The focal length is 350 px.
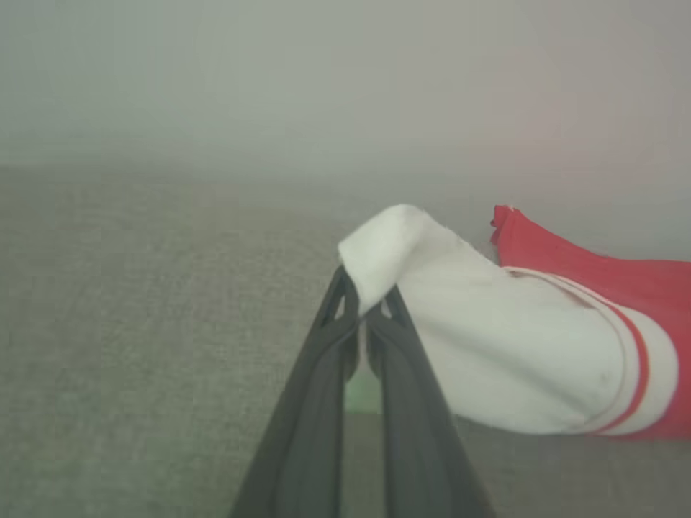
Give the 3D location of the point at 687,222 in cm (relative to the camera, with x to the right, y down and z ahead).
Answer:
(39.9, -4.2, 36.8)

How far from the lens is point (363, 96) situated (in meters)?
0.336

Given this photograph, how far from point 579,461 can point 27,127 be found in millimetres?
614

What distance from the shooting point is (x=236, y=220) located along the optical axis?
0.762 feet

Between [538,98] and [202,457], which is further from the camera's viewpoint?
[538,98]

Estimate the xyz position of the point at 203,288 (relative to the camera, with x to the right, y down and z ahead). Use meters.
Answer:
(-0.073, 0.015, 0.189)

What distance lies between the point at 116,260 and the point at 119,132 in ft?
0.999

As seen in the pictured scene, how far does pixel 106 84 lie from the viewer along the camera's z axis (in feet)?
1.239

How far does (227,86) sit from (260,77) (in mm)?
38

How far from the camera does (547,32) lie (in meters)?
0.266

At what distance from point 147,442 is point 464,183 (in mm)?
357

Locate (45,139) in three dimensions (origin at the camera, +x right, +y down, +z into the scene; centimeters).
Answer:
(-35.3, -14.1, 42.5)

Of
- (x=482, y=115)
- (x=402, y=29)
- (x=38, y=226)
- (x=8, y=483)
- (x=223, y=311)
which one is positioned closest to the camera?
(x=8, y=483)

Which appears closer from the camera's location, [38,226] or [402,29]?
[38,226]

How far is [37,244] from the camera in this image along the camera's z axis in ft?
0.644

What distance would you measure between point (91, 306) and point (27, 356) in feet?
0.099

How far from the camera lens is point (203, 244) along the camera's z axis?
212 mm

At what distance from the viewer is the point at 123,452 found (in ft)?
0.439

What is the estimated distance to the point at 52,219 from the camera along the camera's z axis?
212 millimetres

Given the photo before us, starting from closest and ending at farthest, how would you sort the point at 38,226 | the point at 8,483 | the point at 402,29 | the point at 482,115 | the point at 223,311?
1. the point at 8,483
2. the point at 223,311
3. the point at 38,226
4. the point at 402,29
5. the point at 482,115

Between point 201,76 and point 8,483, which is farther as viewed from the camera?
point 201,76

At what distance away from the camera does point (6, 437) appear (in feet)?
0.433

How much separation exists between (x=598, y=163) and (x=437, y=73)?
0.640ft
